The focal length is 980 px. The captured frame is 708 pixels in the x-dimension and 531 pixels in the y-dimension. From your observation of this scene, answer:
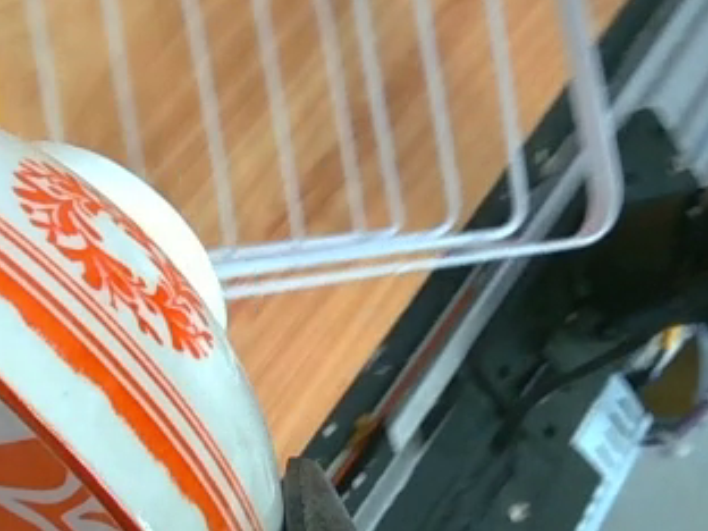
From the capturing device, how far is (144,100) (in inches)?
14.48

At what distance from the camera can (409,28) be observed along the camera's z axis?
0.459 m

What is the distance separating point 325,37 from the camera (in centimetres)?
42.7

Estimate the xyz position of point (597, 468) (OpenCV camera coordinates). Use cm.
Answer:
(11.9, 10.1, 49.2)

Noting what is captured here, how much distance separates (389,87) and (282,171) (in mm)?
73

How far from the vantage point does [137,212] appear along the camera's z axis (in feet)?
0.394

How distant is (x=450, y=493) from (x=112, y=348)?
35.8 cm

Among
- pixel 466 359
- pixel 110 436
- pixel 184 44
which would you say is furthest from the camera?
pixel 466 359

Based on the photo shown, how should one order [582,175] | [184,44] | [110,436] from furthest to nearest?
[582,175] → [184,44] → [110,436]

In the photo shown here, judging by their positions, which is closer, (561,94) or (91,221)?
(91,221)

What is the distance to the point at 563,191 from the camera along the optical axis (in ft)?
1.648

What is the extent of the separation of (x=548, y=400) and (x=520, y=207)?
3.65 inches

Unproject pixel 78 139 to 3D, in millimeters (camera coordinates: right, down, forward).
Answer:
(-99, -45, 348)

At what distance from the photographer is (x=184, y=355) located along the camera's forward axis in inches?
4.04

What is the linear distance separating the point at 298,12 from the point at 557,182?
6.36 inches

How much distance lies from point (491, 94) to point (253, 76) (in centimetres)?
13.7

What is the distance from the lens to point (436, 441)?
43.4 centimetres

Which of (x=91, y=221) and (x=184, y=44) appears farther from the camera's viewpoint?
(x=184, y=44)

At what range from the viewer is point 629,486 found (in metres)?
0.507

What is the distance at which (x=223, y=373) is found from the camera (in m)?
0.109

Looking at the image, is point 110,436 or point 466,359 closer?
point 110,436

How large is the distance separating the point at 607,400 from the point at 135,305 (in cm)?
43.7

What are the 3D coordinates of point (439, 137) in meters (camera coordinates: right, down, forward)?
(0.037, -0.057, 0.461)
